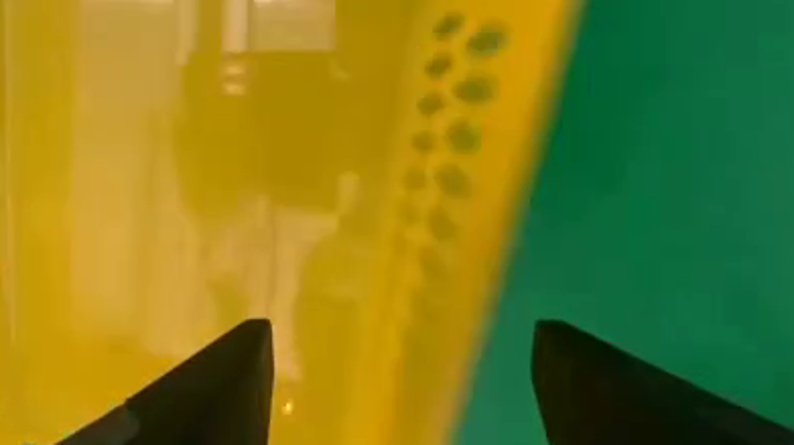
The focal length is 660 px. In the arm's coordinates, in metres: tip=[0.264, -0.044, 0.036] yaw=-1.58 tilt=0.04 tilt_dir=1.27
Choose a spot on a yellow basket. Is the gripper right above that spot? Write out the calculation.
Yellow basket: at (151, 155)
Going straight down, the gripper lands at: (393, 267)
Gap right in the picture ≈ -0.055 m
Gap up in the picture ≈ 0.024 m
Picture right, in the arm's axes = (cos(yaw), sin(yaw)) = (cos(-1.58), sin(-1.58)) = (-0.009, -1.000)
Picture up, in the arm's axes = (-sin(yaw), cos(yaw)) = (1.000, -0.009)
Move = gap right * picture right + gap up * picture up = -0.055 * (-0.009, -1.000) + 0.024 * (1.000, -0.009) = (0.024, 0.055) m
Target = tip + move = (0.264, -0.044) + (0.024, 0.055) = (0.288, 0.011) m
Distance to move = sqrt(0.024^2 + 0.055^2) = 0.060 m
Lined up (within 0.02 m)? 0.060 >= 0.02, so no
